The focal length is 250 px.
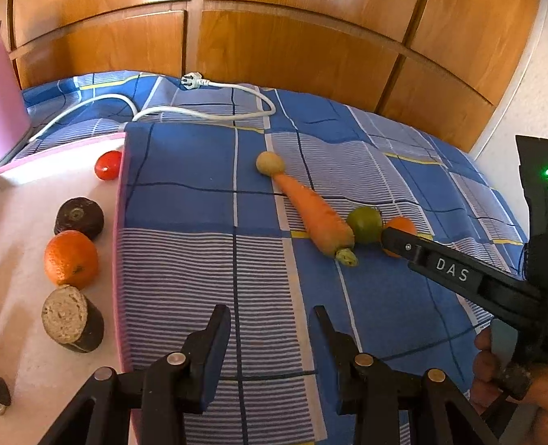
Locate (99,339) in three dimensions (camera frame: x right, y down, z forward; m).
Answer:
(-0.101, 0.065, 0.106)

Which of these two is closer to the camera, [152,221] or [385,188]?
[152,221]

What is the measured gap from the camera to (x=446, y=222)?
0.862ft

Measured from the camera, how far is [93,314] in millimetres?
104

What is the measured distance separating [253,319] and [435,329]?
149mm

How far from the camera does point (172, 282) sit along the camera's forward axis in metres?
0.148

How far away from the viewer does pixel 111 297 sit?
0.129 metres

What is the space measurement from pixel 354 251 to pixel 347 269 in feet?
0.069

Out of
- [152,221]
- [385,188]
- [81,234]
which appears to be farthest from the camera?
[385,188]

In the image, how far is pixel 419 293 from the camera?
183 millimetres

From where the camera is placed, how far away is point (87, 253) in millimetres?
120

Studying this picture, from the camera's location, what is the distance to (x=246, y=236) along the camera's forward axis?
0.188 meters

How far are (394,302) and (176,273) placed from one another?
163 millimetres

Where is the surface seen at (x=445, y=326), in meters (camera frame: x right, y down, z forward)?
(0.149, 0.084, 0.163)

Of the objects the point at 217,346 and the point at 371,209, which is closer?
the point at 217,346

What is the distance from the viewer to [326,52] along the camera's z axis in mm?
362

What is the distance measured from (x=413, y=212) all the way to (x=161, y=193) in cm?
25.7

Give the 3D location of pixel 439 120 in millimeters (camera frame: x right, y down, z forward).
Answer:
(401, -260, 477)

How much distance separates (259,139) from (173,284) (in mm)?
191

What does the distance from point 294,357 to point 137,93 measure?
40.5cm

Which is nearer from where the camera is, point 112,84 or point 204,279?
point 204,279

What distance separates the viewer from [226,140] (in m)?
0.259

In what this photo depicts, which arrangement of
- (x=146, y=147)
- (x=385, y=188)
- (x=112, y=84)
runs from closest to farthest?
(x=146, y=147) < (x=385, y=188) < (x=112, y=84)
